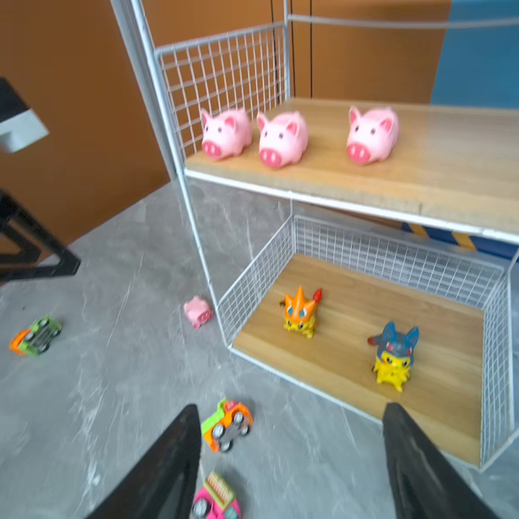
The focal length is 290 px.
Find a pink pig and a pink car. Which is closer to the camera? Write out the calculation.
Pink pig: pixel (372, 134), depth ≈ 19.1 cm
Pink car: pixel (211, 494), depth ≈ 25.9 cm
Depths: 19.1 < 25.9
Answer: pink pig
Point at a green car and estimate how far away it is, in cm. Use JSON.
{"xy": [32, 341], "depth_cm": 38.9}
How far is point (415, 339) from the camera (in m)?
0.306
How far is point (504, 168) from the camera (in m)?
0.187
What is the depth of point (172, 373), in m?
0.372
